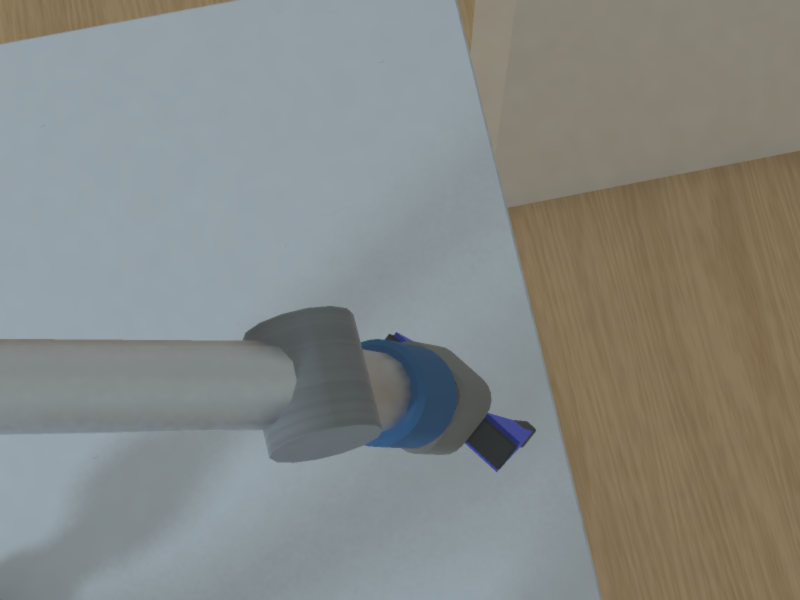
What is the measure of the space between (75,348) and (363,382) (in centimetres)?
13.2

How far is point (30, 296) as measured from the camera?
143.4cm

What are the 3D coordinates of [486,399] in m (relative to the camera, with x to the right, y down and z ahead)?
(0.045, 0.052, 0.950)

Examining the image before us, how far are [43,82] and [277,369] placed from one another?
765mm

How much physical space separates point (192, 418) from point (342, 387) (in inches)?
2.69

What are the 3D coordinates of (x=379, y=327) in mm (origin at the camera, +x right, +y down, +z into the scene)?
(-16, 22, 1427)

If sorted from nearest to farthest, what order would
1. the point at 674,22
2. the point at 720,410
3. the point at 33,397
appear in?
the point at 33,397 < the point at 674,22 < the point at 720,410

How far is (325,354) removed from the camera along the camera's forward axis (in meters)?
0.803

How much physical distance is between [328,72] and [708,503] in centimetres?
89.9

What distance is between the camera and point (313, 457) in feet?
2.735

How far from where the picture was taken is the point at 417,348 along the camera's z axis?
907 mm

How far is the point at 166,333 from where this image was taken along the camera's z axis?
56.10 inches

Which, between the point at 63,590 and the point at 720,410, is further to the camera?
the point at 720,410

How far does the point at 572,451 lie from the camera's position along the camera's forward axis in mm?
2176

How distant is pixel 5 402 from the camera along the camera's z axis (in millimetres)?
737

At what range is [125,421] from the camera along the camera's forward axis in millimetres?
766

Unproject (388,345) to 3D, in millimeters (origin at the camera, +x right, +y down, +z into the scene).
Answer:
(-6, 22, 888)

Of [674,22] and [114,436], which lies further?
[674,22]

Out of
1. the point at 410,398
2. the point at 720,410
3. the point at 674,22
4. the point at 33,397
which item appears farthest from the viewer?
the point at 720,410

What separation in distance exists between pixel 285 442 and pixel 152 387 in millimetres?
67

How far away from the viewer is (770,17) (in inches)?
74.15

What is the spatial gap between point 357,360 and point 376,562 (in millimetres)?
582

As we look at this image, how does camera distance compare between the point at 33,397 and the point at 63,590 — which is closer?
the point at 33,397
